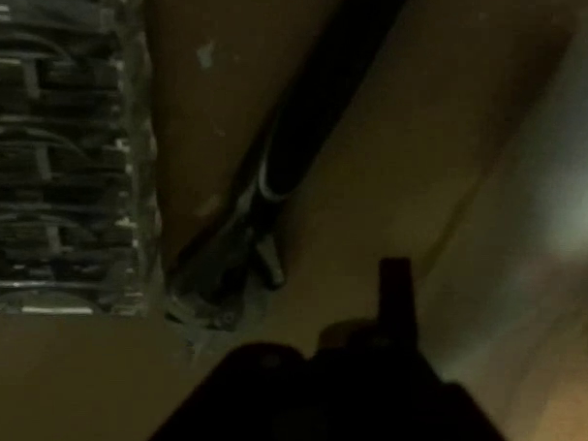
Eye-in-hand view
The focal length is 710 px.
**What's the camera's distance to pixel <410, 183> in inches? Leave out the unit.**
6.8

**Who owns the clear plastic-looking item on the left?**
I can't tell who owns it from the photo.

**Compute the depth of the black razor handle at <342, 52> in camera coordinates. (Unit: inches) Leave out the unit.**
6.1

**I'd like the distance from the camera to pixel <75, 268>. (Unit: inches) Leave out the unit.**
6.8

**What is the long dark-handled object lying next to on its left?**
A clear, ridged plastic-looking object.

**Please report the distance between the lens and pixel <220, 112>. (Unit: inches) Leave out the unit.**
6.6

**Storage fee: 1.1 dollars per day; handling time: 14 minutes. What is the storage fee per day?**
The storage fee is 1.1 dollars per day.

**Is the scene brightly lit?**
No, it's quite dark.

